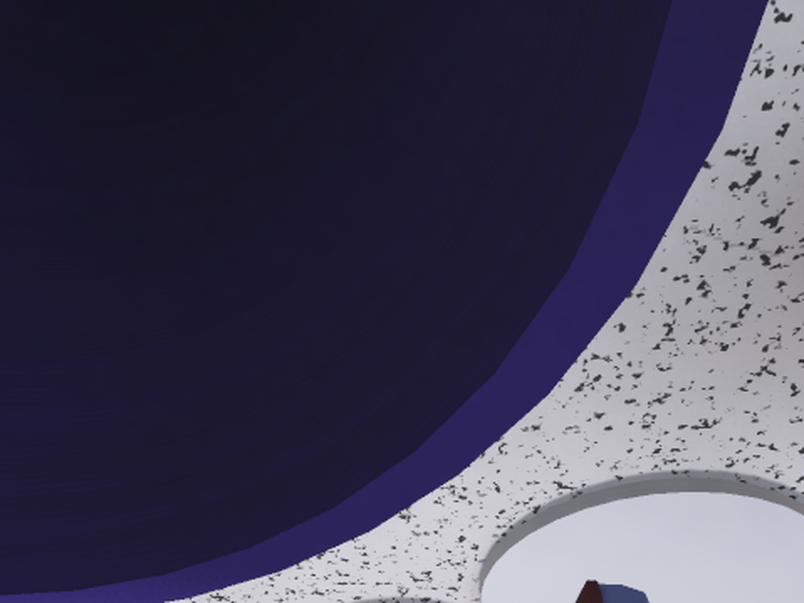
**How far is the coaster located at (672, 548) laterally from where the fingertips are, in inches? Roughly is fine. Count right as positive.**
4

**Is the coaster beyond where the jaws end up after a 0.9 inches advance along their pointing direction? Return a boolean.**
True

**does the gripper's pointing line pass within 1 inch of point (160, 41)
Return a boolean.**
False

